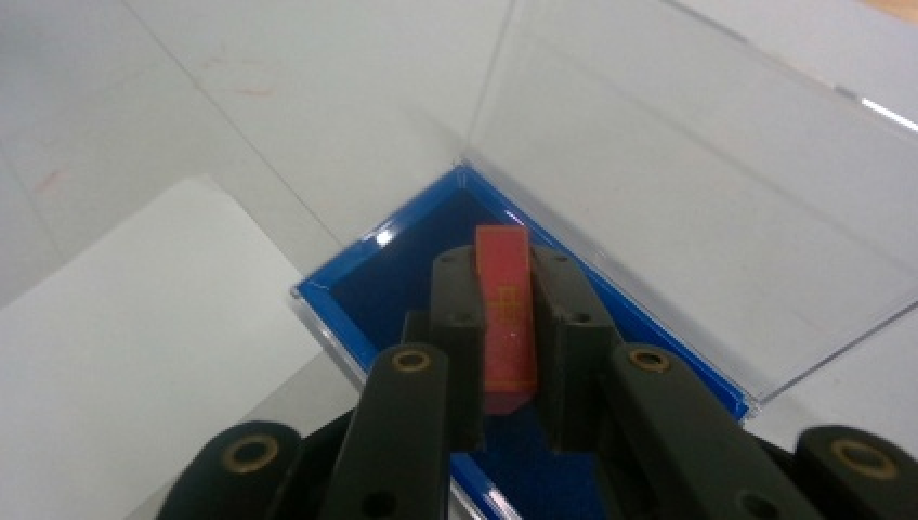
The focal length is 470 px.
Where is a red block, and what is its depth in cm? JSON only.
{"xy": [501, 241], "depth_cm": 10.3}
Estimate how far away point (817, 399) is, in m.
0.161
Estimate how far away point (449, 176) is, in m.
0.189
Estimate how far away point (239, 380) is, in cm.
17.0
